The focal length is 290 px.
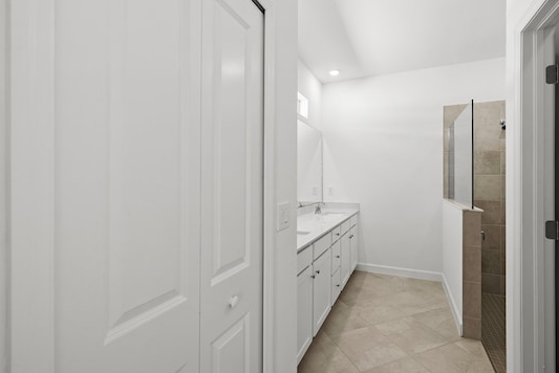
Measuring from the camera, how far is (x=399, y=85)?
12.5ft

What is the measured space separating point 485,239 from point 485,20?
223 cm

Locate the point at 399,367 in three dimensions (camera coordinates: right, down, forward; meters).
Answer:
(0.83, 1.25, 1.99)

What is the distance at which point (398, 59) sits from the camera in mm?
3426

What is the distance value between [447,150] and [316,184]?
167cm

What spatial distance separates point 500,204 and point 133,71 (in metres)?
3.67

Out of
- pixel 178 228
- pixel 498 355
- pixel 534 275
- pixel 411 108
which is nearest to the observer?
pixel 178 228

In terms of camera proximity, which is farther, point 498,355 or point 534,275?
point 498,355

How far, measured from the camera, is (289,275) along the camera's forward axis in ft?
4.43

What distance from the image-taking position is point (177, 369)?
0.77 m

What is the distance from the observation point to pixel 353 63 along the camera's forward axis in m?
3.56

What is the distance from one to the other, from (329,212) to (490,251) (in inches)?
74.4

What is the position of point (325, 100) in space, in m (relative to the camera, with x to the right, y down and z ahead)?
(0.69, -1.28, 4.25)

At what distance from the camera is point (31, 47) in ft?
1.50

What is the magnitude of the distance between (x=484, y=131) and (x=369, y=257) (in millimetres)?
2079

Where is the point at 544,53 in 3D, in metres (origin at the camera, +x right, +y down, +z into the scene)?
(1.21, -0.60, 1.27)

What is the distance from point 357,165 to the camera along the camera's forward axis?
4.06 m

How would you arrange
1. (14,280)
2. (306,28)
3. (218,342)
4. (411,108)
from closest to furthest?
(14,280) < (218,342) < (306,28) < (411,108)

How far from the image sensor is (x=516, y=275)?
1.36 metres

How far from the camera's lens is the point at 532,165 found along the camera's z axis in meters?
1.30

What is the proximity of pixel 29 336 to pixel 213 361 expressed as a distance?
0.57 meters

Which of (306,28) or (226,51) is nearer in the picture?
(226,51)

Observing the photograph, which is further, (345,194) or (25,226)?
(345,194)
